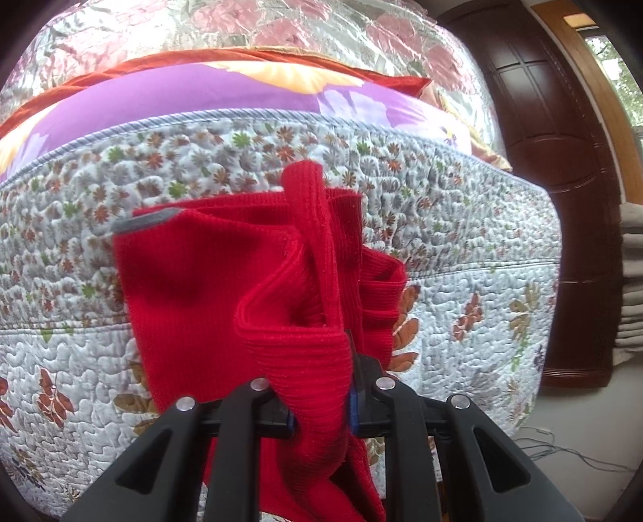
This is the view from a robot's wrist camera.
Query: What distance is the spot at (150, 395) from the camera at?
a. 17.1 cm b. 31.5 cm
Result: a.
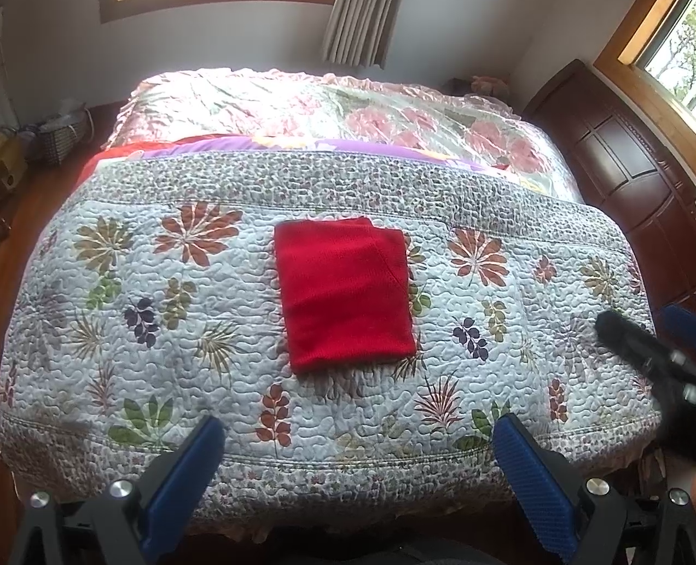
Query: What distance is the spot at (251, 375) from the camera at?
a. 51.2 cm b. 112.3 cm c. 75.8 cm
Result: a.
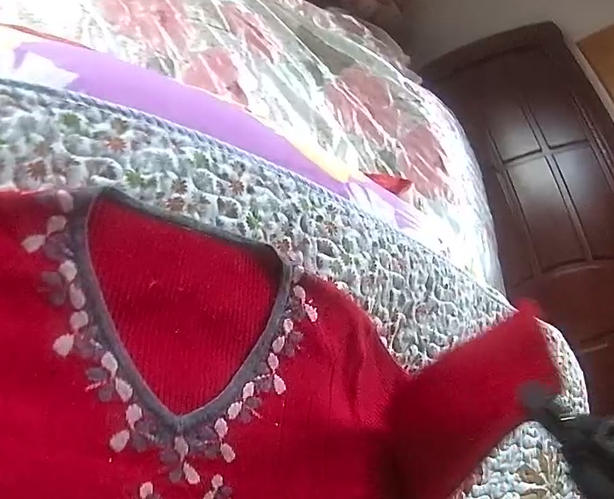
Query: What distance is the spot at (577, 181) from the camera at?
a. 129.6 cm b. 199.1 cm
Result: a.
